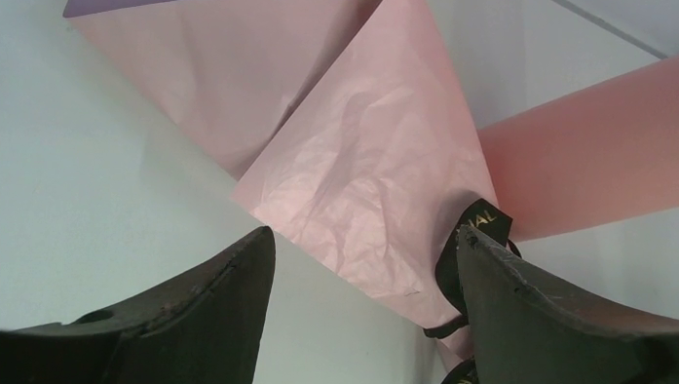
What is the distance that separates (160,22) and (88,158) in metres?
0.108

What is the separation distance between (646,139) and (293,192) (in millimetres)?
227

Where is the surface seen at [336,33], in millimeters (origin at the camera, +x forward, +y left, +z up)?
(279, 2, 106)

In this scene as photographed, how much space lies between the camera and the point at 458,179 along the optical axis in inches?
11.90

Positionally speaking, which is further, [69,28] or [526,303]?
[69,28]

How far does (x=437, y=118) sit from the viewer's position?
0.970 feet

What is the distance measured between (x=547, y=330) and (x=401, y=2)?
262 mm

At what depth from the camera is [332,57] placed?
10.87 inches

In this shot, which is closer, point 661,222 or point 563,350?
point 563,350

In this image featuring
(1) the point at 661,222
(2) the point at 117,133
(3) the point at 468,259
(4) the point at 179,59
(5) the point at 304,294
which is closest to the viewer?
(3) the point at 468,259

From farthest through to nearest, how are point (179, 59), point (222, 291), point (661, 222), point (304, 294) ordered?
point (661, 222) > point (304, 294) > point (179, 59) > point (222, 291)

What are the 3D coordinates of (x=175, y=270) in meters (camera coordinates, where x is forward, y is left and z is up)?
(0.304, 0.115, -0.055)

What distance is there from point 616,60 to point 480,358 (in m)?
0.678

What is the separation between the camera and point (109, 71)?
312 mm

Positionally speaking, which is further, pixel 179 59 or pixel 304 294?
pixel 304 294

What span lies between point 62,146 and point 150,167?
54mm

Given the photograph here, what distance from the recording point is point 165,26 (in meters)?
0.258

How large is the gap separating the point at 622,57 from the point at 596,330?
0.735m

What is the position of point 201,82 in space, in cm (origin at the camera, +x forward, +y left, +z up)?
(26.6, 8.6, 6.8)

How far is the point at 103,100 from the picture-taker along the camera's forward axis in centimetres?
30.6

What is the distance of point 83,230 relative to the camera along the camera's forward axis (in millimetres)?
286

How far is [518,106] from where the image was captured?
0.493 meters

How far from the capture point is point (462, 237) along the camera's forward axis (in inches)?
5.60
